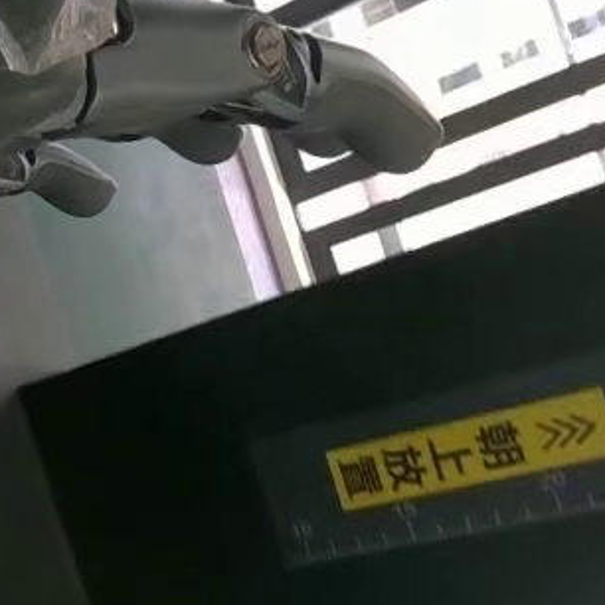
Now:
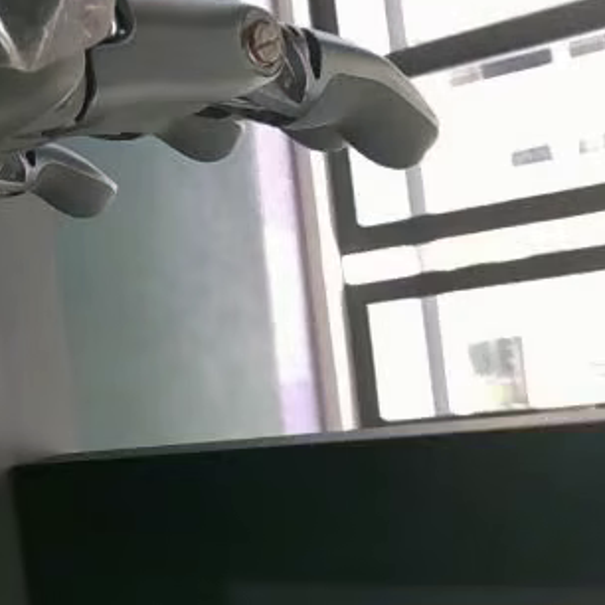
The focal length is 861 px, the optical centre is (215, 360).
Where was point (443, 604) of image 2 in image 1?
[451, 406]
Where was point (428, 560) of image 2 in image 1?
[429, 369]
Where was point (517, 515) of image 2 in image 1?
[503, 304]
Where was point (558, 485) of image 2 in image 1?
[536, 266]
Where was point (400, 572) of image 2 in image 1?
[405, 387]
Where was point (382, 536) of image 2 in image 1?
[383, 358]
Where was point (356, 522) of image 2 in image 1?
[356, 352]
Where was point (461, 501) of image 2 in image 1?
[450, 305]
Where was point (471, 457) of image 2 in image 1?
[451, 262]
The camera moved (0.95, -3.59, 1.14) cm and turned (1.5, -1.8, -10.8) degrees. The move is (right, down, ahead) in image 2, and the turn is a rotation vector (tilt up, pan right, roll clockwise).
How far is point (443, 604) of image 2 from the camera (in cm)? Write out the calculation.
Match in image 1: (451, 406)
Lens distortion: small
Without the rotation = (451, 406) rotated by (-1.5, 1.8, 10.8) degrees = (466, 476)
Parallax in y = 476 − 604 = -128 px
Pixels from centre = 476 − 360 = 116 px
Depth = (focal length × move down − pixels from centre × move ahead) / parallax = (861 × (-3.59) − 116 × 1.14) / (-128) = (-3090.99 − 132.24) / (-128) = -3223.23 / (-128) = 25.2 cm
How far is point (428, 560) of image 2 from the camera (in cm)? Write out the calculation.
Match in image 1: (429, 369)
Lens distortion: small
Without the rotation = (429, 369) rotated by (-1.5, 1.8, 10.8) degrees = (450, 434)
Parallax in y = 434 − 560 = -126 px
Pixels from centre = 434 − 360 = 74 px
Depth = (focal length × move down − pixels from centre × move ahead) / parallax = (861 × (-3.59) − 74 × 1.14) / (-126) = (-3090.99 − 84.36) / (-126) = -3175.35 / (-126) = 25.2 cm
